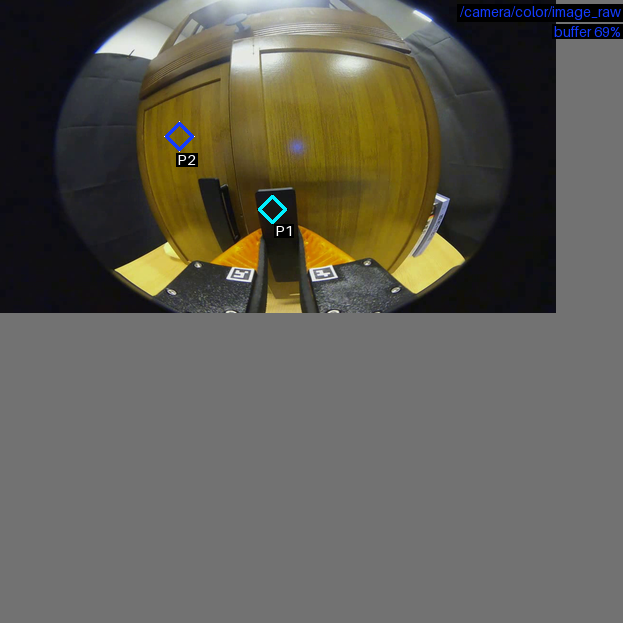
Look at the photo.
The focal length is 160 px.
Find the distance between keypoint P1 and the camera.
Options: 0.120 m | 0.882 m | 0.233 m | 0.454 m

0.120 m

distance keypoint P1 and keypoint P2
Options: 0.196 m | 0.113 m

0.196 m

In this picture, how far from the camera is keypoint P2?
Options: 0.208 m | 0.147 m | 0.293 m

0.208 m

